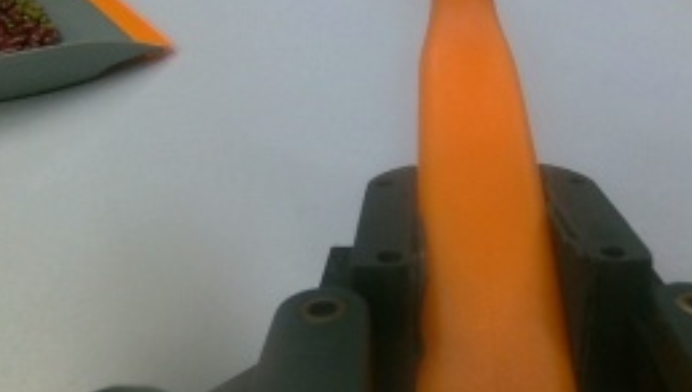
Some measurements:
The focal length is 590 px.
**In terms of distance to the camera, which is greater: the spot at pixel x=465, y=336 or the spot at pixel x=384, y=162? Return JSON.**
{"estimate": "spot at pixel x=384, y=162"}

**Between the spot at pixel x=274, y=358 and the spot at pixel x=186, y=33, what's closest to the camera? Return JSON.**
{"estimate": "spot at pixel x=274, y=358"}

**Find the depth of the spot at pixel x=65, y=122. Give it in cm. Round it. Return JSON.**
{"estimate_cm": 29}

